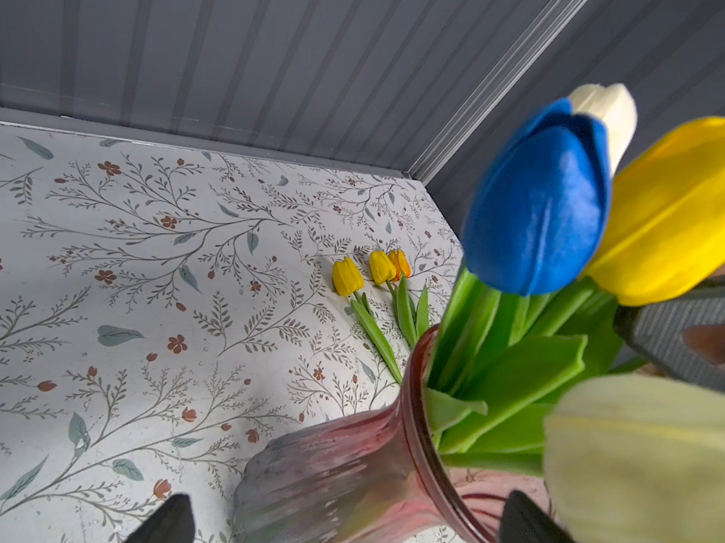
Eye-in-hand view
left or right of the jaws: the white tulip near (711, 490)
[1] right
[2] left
[1]

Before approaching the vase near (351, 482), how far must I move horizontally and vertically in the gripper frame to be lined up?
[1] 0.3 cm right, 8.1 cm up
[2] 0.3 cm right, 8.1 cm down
[2]

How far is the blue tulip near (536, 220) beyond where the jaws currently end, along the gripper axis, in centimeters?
1.9 cm

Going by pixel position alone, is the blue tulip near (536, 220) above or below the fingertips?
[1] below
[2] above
[2]

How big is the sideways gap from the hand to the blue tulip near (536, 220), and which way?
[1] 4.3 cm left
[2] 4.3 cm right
[2]

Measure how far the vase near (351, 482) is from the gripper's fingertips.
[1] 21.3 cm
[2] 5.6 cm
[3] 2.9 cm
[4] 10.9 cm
[4]

